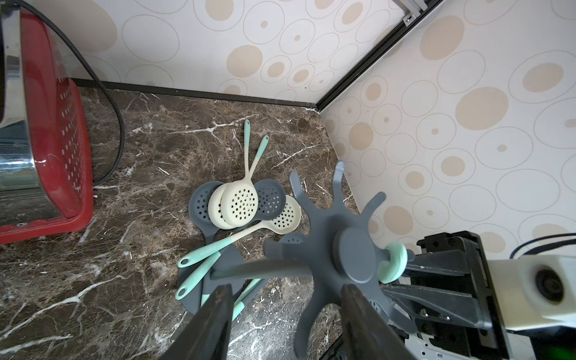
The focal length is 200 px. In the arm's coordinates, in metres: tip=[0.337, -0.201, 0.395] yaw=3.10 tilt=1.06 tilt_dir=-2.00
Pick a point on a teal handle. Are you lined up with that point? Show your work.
Teal handle: pixel (196, 275)
Going straight down, the gripper lands at: (172, 290)
Error right in the picture ≈ 0.034 m
Error up in the picture ≈ 0.023 m
Picture right, in the arm's axes = (cos(yaw), sin(yaw)) = (cos(3.10), sin(3.10)) = (-0.999, 0.042)
Picture up, in the arm's axes = (-sin(yaw), cos(yaw)) = (-0.042, -0.999)
Move = error right · picture right + error up · picture up = 0.034 · (-0.999, 0.042) + 0.023 · (-0.042, -0.999) = (-0.035, -0.022) m
Target = tip + move = (0.337, -0.201) + (-0.035, -0.022) = (0.302, -0.223) m
Distance to move = √((-0.035)² + (-0.022)²) = 0.041 m
Lined up (within 0.02 m)? 0.041 ≥ 0.02, so no
